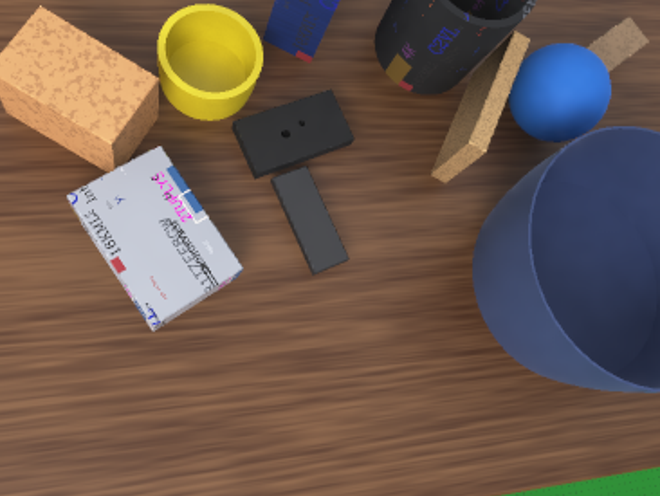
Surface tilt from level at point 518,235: 89°
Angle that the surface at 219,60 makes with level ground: 0°
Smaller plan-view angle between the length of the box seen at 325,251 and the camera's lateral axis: 65°
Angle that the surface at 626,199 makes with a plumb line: 11°
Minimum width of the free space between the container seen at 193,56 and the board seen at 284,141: 7 mm
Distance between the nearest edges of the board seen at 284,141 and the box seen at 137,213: 45 mm
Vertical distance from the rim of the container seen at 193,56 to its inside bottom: 33 mm
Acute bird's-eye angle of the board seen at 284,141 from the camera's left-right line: 25°
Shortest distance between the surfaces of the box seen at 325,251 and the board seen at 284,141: 5 mm
